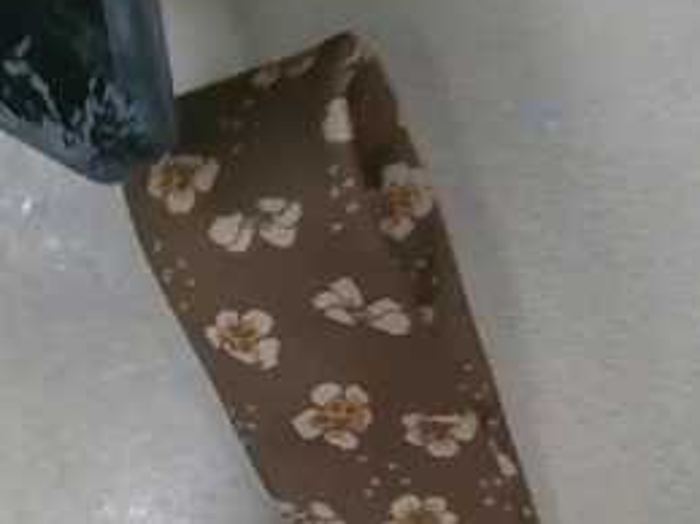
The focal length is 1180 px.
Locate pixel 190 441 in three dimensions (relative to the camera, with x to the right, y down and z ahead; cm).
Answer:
(-2.5, 2.9, 18.8)

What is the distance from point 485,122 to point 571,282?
0.028 meters

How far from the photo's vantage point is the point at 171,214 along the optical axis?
161 mm

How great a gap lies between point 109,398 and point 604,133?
3.49 inches

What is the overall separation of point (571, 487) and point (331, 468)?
39 millimetres

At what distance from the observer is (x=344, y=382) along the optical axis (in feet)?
0.536

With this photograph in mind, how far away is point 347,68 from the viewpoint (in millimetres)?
158

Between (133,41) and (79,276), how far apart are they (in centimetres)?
7.2

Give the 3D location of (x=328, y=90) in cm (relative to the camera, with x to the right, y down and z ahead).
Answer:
(-0.3, -2.2, 15.5)

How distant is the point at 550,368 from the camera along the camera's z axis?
0.180 meters

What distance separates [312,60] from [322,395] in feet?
0.150

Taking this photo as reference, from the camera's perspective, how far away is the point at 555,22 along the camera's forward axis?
0.597 ft

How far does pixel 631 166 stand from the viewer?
0.179 m

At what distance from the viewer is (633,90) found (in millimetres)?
180

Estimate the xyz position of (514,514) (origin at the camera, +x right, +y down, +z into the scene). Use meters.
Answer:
(0.025, 0.038, 0.174)

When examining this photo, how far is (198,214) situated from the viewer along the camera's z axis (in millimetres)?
159

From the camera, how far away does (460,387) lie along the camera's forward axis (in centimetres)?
16.7
